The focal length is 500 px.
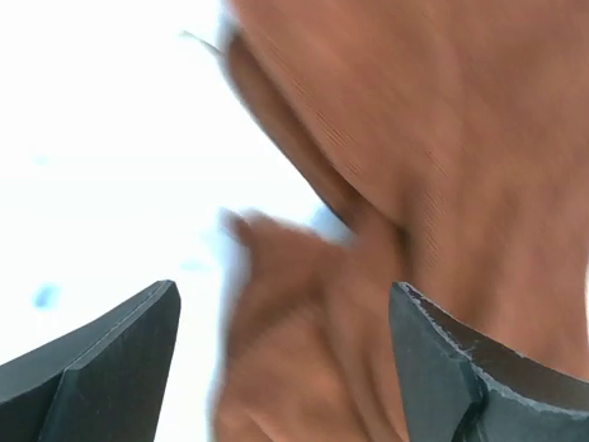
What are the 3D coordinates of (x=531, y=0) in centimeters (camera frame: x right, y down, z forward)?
(10.8, -10.1, 21.9)

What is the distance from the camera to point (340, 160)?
206 millimetres

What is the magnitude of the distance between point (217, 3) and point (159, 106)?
0.150ft

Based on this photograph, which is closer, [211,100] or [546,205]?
[211,100]

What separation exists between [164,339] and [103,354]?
0.133 ft

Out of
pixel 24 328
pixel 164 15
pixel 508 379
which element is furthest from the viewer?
pixel 24 328

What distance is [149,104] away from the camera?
19.4 centimetres

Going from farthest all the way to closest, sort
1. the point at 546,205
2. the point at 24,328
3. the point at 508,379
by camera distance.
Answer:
the point at 546,205 → the point at 24,328 → the point at 508,379

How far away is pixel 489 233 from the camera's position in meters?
0.24

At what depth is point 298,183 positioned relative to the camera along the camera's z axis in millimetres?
218

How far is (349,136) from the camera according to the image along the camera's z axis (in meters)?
0.20

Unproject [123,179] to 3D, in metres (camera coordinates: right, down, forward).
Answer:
(-0.068, -0.017, 0.200)

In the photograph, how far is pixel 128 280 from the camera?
21.2 centimetres

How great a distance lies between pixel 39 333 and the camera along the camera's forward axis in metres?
0.21

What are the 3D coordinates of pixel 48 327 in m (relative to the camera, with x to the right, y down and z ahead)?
(-0.103, 0.044, 0.210)

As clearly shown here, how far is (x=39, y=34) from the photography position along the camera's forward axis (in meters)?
0.18

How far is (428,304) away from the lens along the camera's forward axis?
12.1 centimetres

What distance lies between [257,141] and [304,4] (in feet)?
0.19

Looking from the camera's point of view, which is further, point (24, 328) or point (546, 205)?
point (546, 205)

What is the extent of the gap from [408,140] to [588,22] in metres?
0.11

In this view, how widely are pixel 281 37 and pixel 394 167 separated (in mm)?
72

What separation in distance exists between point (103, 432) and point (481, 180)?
194 millimetres

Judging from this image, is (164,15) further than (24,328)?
No
